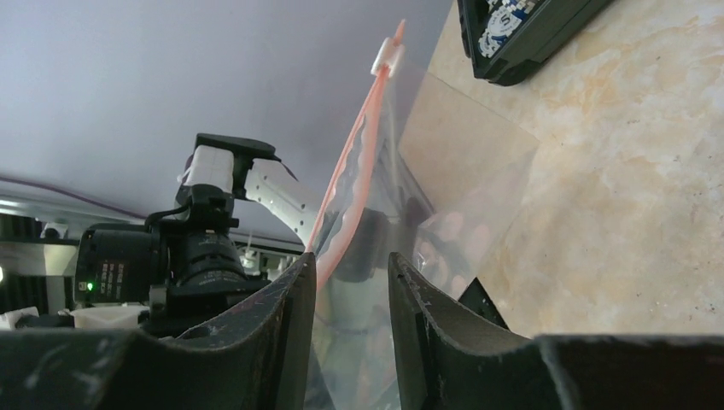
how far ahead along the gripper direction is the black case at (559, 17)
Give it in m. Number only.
0.243
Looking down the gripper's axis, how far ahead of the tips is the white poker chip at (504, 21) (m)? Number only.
0.277
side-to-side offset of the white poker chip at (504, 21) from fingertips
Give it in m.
right by 0.139
